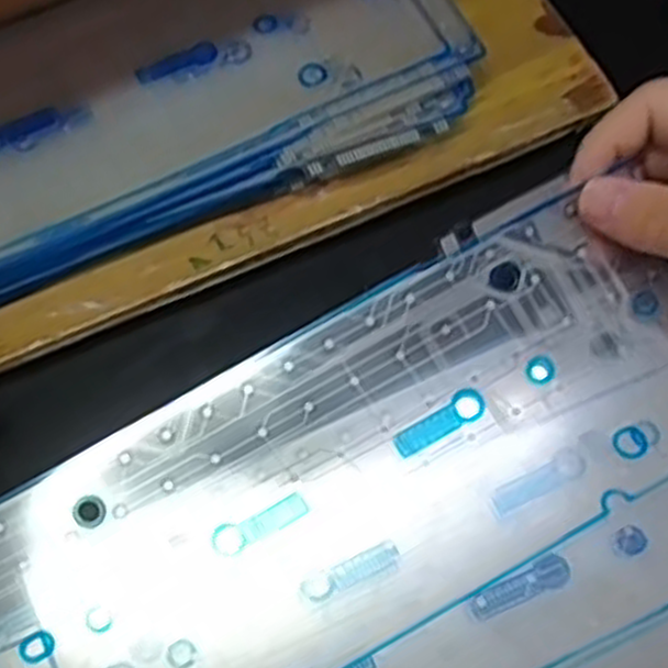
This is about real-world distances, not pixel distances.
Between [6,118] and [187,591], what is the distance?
224 mm

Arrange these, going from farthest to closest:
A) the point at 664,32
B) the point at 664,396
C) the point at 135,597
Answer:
the point at 664,32, the point at 664,396, the point at 135,597

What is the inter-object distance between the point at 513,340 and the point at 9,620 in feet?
0.672

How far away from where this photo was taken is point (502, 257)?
12.81 inches

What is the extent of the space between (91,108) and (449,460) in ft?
0.706

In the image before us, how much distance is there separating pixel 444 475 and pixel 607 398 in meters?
0.066

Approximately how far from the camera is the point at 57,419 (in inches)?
13.87

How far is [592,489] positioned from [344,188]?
6.58 inches

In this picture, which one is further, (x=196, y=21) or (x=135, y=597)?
(x=196, y=21)

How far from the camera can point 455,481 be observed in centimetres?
30.0

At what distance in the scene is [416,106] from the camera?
38.5cm

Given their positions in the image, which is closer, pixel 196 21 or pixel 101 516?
pixel 101 516

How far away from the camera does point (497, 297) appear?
0.323 metres

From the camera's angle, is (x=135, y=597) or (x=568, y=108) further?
(x=568, y=108)

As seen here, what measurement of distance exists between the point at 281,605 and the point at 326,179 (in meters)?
0.190

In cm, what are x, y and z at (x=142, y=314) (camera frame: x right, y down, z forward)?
(-8.0, -0.7, 36.0)

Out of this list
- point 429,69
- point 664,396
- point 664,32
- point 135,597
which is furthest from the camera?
point 664,32

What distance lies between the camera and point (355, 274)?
37.9cm

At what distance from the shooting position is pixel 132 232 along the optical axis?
1.189ft

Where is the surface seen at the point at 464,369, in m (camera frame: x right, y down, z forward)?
(0.047, 0.015, 0.317)

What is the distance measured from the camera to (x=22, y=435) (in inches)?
13.67

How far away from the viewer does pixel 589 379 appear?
320 mm

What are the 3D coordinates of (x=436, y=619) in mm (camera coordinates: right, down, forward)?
(35, 96, 277)
